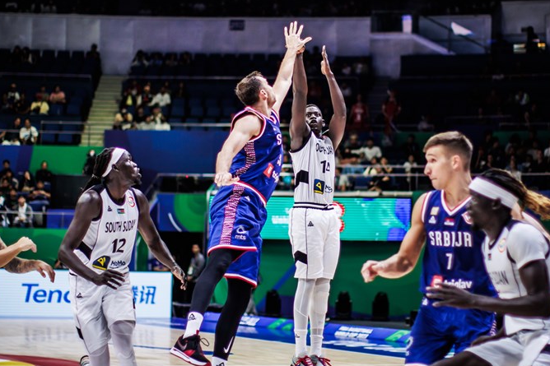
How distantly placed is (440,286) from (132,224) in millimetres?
3166

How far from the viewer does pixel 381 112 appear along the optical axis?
1160 inches

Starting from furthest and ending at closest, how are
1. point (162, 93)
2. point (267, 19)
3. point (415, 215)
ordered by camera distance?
point (267, 19)
point (162, 93)
point (415, 215)

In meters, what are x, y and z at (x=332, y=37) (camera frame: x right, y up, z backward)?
(2.14, 5.45, -34.00)

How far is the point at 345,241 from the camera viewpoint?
918 inches

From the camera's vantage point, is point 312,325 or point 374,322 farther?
point 374,322

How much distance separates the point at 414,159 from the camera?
918 inches

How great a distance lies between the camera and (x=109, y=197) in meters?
7.27

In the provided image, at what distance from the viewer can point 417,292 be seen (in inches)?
926

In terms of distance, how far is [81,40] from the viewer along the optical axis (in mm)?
34672

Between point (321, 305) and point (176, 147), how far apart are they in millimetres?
17279

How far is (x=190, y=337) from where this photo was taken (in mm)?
7216

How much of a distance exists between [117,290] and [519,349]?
10.8 ft

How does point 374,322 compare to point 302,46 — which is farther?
point 374,322

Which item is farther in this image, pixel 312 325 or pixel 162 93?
pixel 162 93

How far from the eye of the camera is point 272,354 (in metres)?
15.2

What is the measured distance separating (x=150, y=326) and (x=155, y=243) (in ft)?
43.1

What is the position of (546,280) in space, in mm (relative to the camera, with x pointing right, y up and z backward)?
(1525, -546, -5053)

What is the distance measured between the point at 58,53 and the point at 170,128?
8.88 metres

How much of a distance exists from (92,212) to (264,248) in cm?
1764

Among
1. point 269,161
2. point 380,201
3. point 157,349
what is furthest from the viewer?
point 380,201

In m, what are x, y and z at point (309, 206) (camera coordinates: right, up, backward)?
(0.35, -0.25, -9.33)

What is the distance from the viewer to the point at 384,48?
33060 mm
